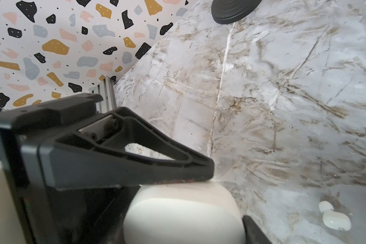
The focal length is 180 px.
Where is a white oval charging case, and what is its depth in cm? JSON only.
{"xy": [184, 229], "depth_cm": 8.2}
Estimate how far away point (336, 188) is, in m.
0.192
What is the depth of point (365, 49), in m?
0.227
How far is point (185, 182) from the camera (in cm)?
9.4
